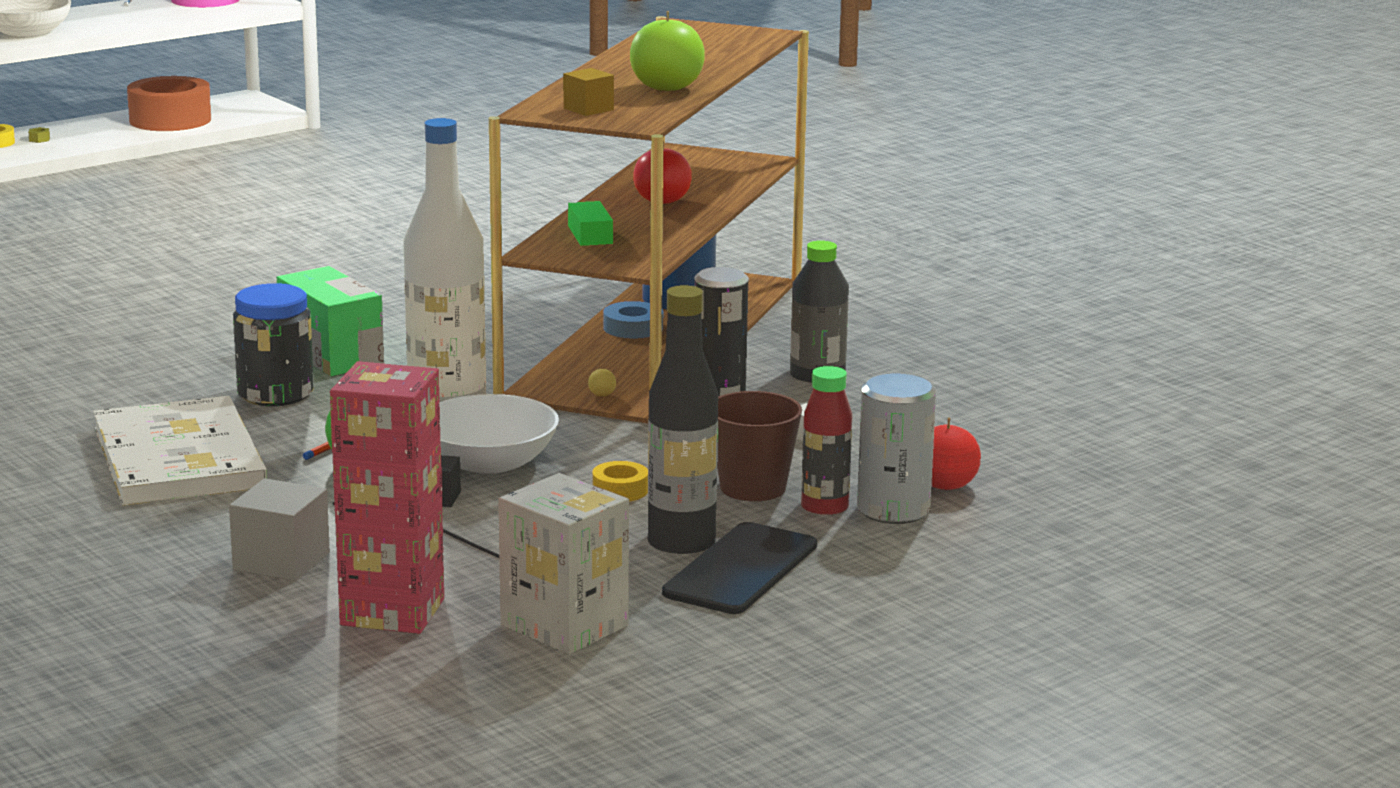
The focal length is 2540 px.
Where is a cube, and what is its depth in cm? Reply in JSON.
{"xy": [279, 529], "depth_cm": 213.1}
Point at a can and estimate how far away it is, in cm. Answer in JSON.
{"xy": [725, 326], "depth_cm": 248.4}
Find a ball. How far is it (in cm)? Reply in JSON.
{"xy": [602, 382], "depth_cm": 251.6}
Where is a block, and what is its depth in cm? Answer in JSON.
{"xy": [588, 91], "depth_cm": 242.9}
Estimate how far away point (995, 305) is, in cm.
282.1
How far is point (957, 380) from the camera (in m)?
2.60
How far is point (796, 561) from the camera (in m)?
2.18
